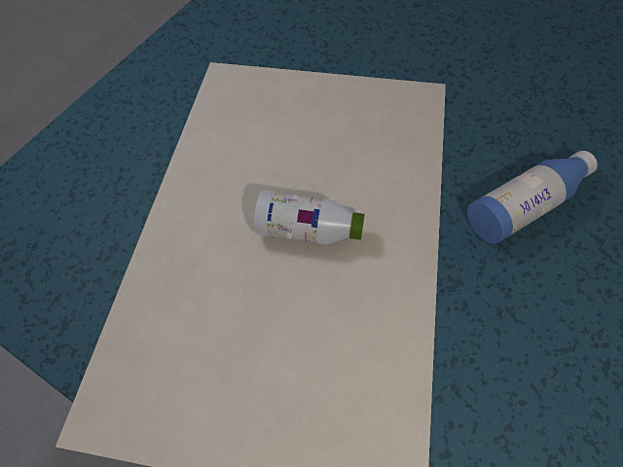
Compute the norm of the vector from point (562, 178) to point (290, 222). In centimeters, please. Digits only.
30.5

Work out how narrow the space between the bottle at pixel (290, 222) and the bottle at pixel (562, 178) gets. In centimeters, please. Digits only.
12.0

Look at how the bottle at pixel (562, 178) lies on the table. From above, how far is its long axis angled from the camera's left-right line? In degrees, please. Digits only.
31

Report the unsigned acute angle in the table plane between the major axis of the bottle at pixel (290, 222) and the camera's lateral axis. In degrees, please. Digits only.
11

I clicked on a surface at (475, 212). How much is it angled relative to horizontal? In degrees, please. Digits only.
90

